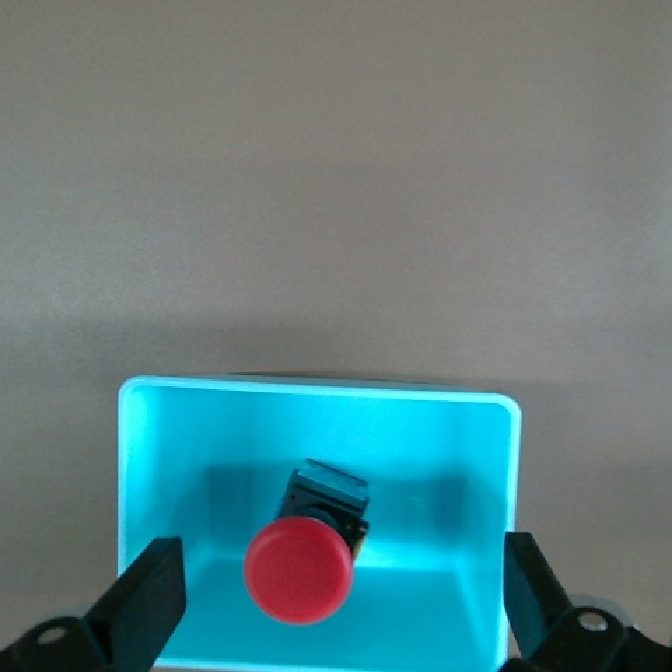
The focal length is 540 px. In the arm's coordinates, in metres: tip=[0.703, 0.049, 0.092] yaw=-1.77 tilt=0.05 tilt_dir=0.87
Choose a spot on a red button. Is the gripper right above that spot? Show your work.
Red button: pixel (298, 570)
Where the gripper would land: (368, 457)
Offset right in the picture ≈ -0.020 m
Offset up in the picture ≈ -0.018 m
Picture right, in the arm's axes = (cos(yaw), sin(yaw)) = (cos(-1.77), sin(-1.77)) = (-0.198, -0.980)
Picture up, in the arm's axes = (-sin(yaw), cos(yaw)) = (0.980, -0.198)
Move = offset right × picture right + offset up × picture up = -0.020 × (-0.198, -0.980) + (-0.018) × (0.980, -0.198) = (-0.014, 0.023) m
Goal = tip + move = (0.703, 0.049) + (-0.014, 0.023) = (0.689, 0.072) m
Length of the move = √((-0.014)² + 0.023²) = 0.027 m
Lined up (within 0.02 m)? 0.027 ≥ 0.02, so no
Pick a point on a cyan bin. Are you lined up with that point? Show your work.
Cyan bin: pixel (314, 389)
Where the gripper would land: (368, 457)
Offset right in the picture ≈ -0.015 m
Offset up in the picture ≈ 0.043 m
Picture right, in the arm's axes = (cos(yaw), sin(yaw)) = (cos(-1.77), sin(-1.77)) = (-0.198, -0.980)
Picture up, in the arm's axes = (-sin(yaw), cos(yaw)) = (0.980, -0.198)
Move = offset right × picture right + offset up × picture up = -0.015 × (-0.198, -0.980) + 0.043 × (0.980, -0.198) = (0.045, 0.006) m
Goal = tip + move = (0.703, 0.049) + (0.045, 0.006) = (0.748, 0.055) m
Length of the move = √(0.045² + 0.006²) = 0.045 m
Lined up (within 0.02 m)? 0.045 ≥ 0.02, so no
